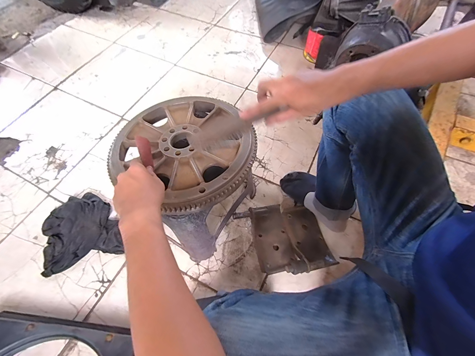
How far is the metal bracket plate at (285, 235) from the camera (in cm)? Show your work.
Edge pixels: (233, 215), (338, 263)
Physical size ≈ 36.1 cm
Apparent size = √((338 - 233)² + (263 - 215)²) = 115 px
Focal length ≈ 230 px
Depth = focal length · physical size / apparent size = 230 · 36.1 / 115 = 72.2 cm
